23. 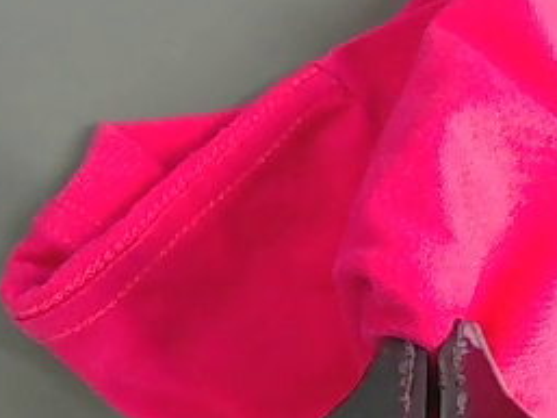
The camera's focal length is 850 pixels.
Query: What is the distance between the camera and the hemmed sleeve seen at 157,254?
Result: 191 millimetres
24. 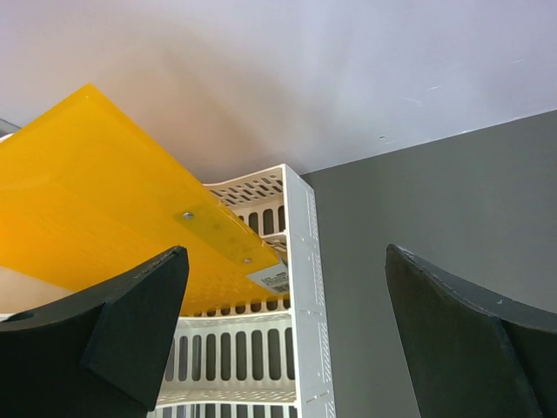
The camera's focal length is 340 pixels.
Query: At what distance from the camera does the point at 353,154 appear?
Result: 432 millimetres
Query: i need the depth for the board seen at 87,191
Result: 250 millimetres
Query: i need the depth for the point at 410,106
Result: 349 millimetres
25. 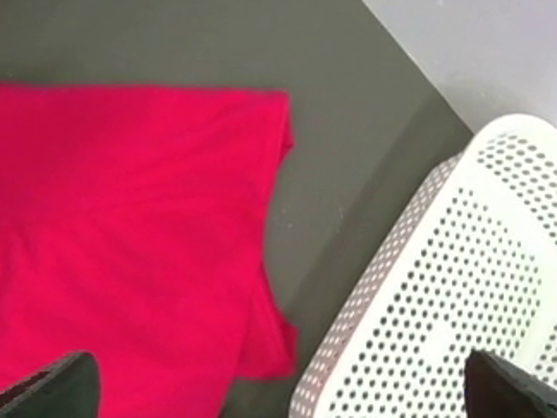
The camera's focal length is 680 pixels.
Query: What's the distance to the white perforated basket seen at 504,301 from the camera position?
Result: 619 millimetres
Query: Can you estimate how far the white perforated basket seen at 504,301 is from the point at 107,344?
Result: 367 millimetres
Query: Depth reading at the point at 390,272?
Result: 467 millimetres
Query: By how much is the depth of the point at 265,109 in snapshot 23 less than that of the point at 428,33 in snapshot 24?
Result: 70 millimetres
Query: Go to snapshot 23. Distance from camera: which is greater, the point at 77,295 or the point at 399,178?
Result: The point at 77,295
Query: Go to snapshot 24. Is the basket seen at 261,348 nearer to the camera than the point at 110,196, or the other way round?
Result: The point at 110,196
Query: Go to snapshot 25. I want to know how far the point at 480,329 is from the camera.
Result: 603 millimetres
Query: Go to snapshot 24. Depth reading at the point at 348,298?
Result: 397 millimetres
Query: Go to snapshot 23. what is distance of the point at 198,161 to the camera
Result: 192 millimetres
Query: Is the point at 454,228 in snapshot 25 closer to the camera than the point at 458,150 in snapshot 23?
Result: No
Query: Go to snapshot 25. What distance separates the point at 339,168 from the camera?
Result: 557 millimetres
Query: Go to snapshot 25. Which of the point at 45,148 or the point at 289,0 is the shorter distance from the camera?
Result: The point at 45,148
